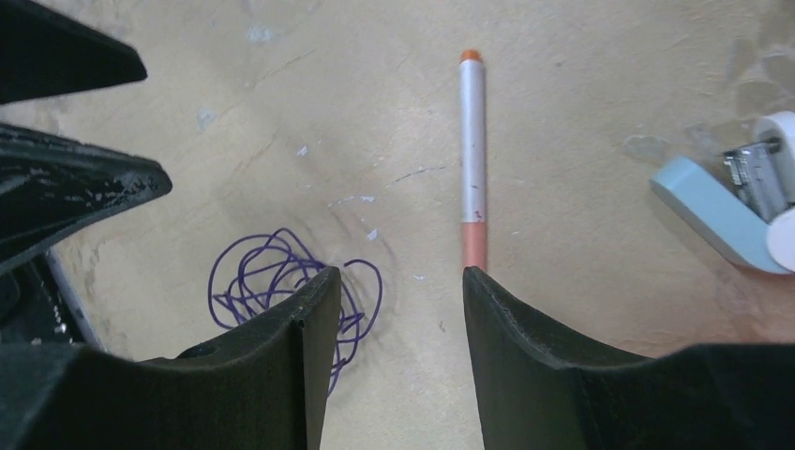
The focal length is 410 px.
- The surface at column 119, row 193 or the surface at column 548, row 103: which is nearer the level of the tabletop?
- the surface at column 548, row 103
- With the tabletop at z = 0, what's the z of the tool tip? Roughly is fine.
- around 83 millimeters
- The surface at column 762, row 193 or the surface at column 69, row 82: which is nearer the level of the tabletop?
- the surface at column 762, row 193
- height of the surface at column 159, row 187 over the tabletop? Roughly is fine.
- around 122 millimeters
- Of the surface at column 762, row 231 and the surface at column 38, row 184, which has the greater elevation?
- the surface at column 38, row 184
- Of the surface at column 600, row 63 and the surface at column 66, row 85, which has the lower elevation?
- the surface at column 600, row 63
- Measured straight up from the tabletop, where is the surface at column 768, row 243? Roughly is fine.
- around 26 millimeters
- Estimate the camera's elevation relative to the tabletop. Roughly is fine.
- around 225 millimeters
